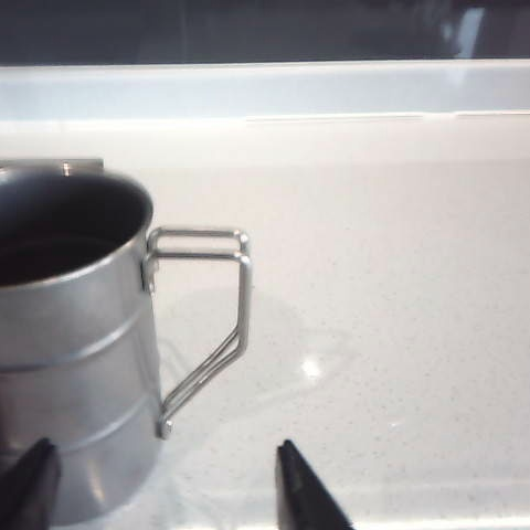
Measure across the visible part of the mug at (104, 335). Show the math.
Physical size ≈ 11.5 cm
Edges: (19, 167), (159, 442)
Size in pixels = √((159 - 19)² + (442 - 167)²) = 309 px
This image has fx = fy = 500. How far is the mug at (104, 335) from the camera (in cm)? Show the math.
Depth = focal length · physical size / size in pixels = 500 · 11.5 / 309 = 18.6 cm
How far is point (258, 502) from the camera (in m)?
0.18
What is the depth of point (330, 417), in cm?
21.4
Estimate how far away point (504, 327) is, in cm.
26.4
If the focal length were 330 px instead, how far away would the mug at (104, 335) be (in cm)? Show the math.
Depth = focal length · physical size / size in pixels = 330 · 11.5 / 309 = 12.3 cm
